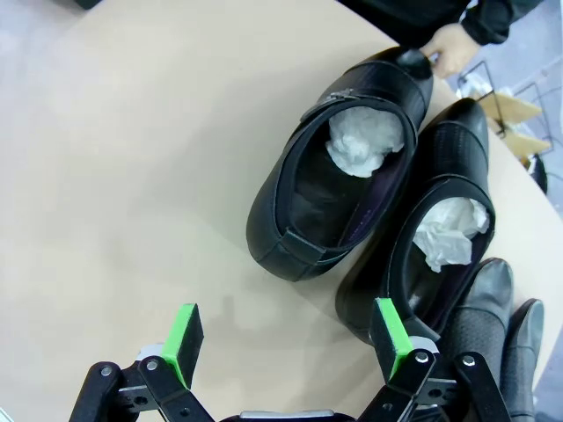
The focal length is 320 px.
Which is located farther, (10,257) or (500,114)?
(500,114)

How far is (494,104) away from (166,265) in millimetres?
1389

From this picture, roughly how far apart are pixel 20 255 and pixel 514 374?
494 mm

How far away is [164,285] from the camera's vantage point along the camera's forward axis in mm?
245

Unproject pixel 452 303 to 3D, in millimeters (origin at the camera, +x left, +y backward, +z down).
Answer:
(-124, -204, 62)

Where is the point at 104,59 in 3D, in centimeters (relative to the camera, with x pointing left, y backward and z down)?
(18.2, -26.4, -16.2)

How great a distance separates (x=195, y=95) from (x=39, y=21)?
26.0cm

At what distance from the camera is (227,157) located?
0.27 metres

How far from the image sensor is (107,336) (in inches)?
9.04

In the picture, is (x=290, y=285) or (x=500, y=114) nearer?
(x=290, y=285)

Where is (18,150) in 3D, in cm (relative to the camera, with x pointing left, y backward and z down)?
(26.2, -23.6, -6.7)

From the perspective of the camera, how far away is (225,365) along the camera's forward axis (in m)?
0.24

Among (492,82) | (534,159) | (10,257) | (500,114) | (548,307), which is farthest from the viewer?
(492,82)

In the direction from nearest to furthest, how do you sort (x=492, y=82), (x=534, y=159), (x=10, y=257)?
(x=10, y=257), (x=534, y=159), (x=492, y=82)

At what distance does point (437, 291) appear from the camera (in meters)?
0.22

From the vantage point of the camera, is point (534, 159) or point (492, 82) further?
point (492, 82)

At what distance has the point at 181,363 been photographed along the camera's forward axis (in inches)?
4.11

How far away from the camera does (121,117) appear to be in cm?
25.9

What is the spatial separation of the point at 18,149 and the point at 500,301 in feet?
1.64

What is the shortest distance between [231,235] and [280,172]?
0.09 metres

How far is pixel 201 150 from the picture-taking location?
0.874 feet

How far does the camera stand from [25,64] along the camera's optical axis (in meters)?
0.25

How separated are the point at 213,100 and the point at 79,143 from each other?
0.13m
